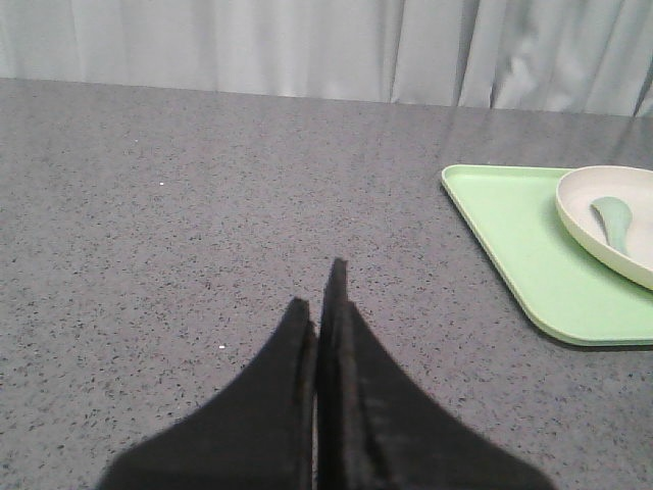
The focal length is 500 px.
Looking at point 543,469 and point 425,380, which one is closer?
point 543,469

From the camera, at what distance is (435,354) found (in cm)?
33.7

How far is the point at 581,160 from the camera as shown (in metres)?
0.652

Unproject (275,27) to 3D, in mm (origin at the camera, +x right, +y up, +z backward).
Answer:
(-71, 269, -693)

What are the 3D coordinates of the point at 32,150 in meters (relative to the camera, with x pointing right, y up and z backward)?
(-0.304, 0.074, -0.520)

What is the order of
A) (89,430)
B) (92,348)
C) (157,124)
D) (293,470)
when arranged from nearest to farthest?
(293,470) < (89,430) < (92,348) < (157,124)

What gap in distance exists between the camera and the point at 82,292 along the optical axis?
353 millimetres

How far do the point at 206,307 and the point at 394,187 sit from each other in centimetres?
26.0

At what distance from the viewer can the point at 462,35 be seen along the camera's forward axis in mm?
726

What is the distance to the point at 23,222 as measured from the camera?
41.6 centimetres

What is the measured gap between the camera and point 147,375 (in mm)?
300

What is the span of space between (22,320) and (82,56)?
474mm

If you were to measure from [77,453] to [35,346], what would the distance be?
0.281ft

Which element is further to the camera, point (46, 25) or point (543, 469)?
point (46, 25)

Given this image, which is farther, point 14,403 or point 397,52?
point 397,52

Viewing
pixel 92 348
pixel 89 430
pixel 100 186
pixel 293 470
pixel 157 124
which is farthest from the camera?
pixel 157 124

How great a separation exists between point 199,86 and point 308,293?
46.0 cm

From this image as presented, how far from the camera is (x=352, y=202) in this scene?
498 mm

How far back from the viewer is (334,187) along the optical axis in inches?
20.53

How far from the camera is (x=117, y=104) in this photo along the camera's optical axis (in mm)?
646

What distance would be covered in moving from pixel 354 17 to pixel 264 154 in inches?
10.42

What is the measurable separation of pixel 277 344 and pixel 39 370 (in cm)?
26.2

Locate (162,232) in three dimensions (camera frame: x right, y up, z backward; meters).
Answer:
(-0.139, -0.008, -0.423)
